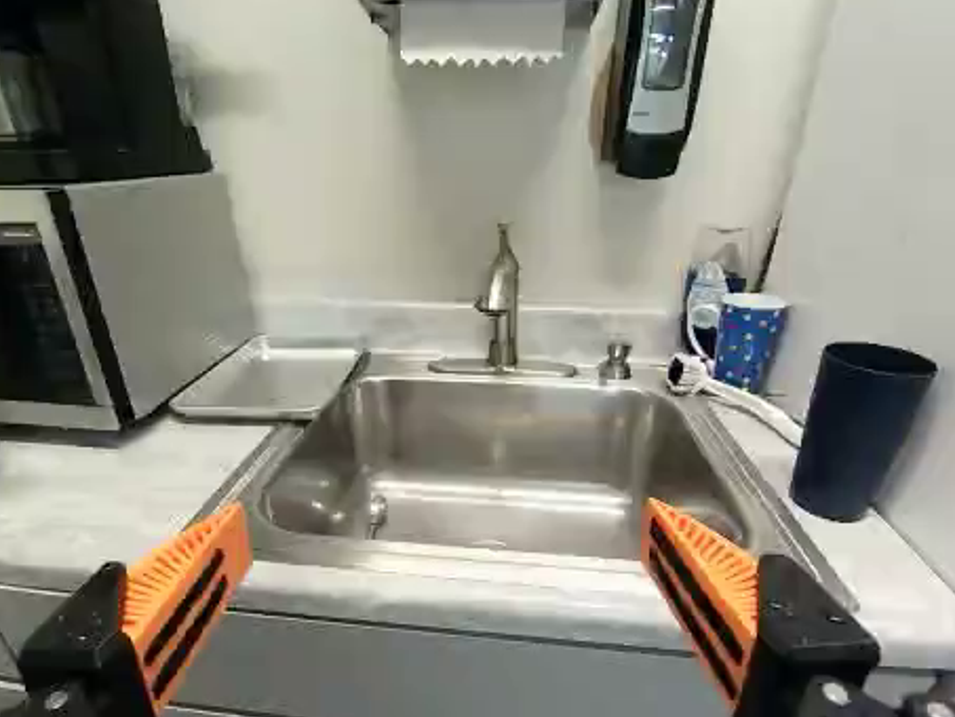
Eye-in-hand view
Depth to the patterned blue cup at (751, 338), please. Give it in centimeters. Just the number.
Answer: 73.2
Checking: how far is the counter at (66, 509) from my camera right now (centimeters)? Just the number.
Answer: 55.1
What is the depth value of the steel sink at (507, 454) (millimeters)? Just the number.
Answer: 878
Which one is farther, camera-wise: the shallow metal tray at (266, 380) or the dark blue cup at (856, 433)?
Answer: shallow metal tray
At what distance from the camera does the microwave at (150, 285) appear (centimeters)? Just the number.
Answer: 67.6
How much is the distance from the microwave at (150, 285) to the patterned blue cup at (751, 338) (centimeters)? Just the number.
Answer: 85.0
